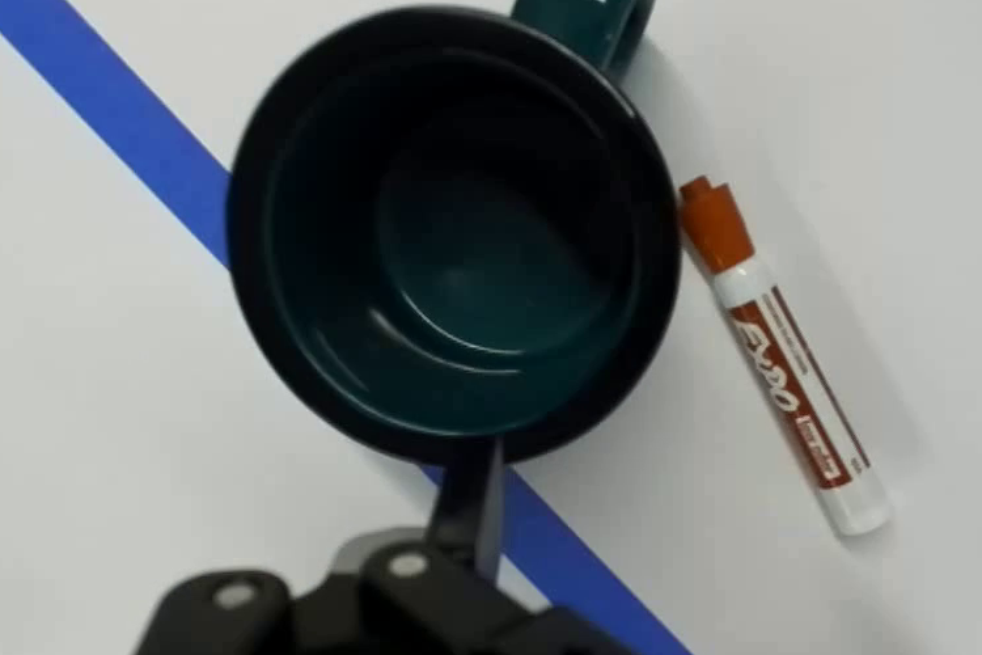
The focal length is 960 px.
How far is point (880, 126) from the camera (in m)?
0.28
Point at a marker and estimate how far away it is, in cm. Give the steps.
Pixel: (826, 446)
Edges: (695, 180), (869, 531)
Size in pixels = √((869 − 695)² + (531 − 180)²) = 392 px
Real size ≈ 12.2 cm
Distance from the camera = focal length × real size / size in pixels = 960 × 12.2 / 392 = 29.9 cm
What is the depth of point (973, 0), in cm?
27.3
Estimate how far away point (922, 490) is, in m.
0.30
